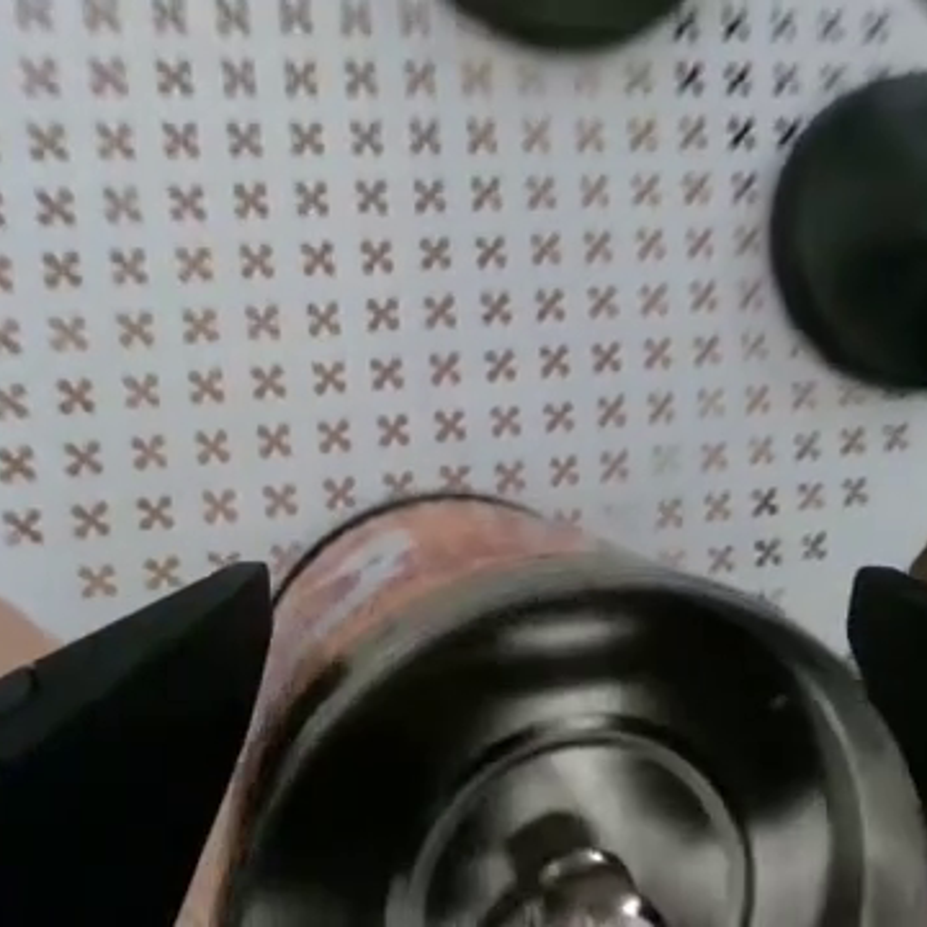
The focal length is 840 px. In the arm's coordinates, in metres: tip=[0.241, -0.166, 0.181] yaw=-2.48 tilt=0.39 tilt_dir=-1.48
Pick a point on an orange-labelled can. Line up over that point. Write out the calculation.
Orange-labelled can: pixel (575, 735)
Where the gripper would land: (574, 600)
Offset right in the picture: about -0.007 m
Offset up in the picture: about -0.009 m
Picture right, in the arm's axes = (cos(yaw), sin(yaw)) = (cos(-2.48), sin(-2.48)) = (-0.789, -0.614)
Picture up, in the arm's axes = (-sin(yaw), cos(yaw)) = (0.614, -0.789)
Move = offset right * picture right + offset up * picture up = -0.007 * (-0.789, -0.614) + (-0.009) * (0.614, -0.789) = (0.000, 0.011) m
Target = tip + move = (0.241, -0.166) + (0.000, 0.011) = (0.241, -0.155) m
Length of the move = sqrt(0.000^2 + 0.011^2) = 0.011 m
Lined up before moving (within 0.02 m)? 0.011 < 0.02, so yes
